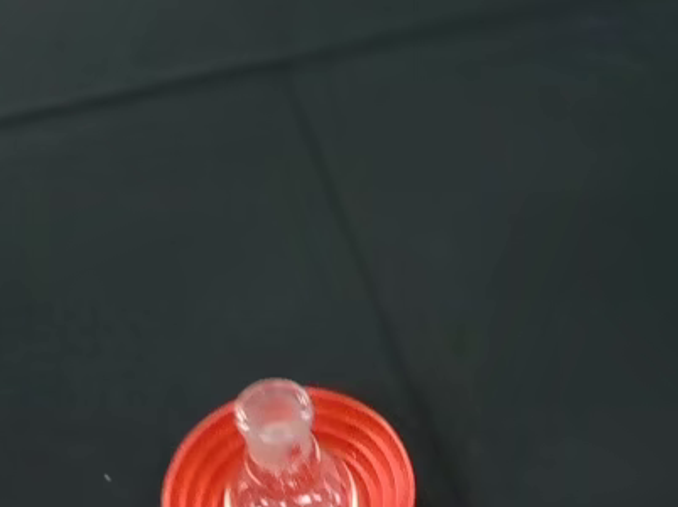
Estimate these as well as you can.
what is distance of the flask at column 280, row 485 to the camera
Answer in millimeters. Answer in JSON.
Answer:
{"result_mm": 361}
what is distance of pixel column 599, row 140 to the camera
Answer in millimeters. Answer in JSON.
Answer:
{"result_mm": 588}
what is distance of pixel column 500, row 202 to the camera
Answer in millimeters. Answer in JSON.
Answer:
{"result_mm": 558}
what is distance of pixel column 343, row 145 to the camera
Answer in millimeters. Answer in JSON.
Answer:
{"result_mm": 603}
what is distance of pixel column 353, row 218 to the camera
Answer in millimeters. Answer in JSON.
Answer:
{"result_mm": 558}
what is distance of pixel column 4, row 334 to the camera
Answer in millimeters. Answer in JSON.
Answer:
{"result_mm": 514}
